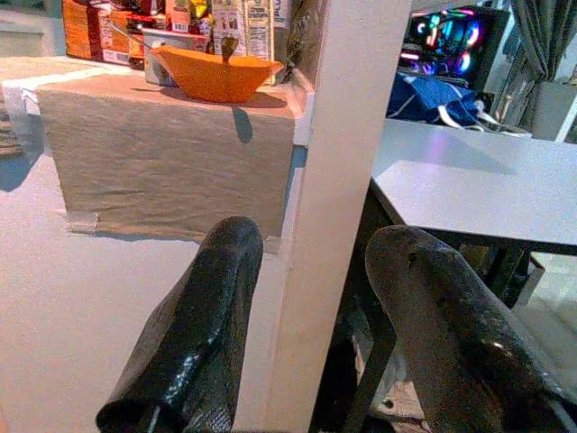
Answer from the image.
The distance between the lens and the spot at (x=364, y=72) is 43.4 cm.
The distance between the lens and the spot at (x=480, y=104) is 129.5 cm.
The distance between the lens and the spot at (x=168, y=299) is 6.8 cm.
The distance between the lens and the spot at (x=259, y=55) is 74.1 cm.
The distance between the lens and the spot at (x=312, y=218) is 52.5 cm.
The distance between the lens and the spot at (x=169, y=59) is 46.8 cm.
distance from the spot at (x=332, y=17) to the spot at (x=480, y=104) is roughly 110.6 cm
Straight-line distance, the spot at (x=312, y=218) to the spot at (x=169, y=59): 28.4 cm.
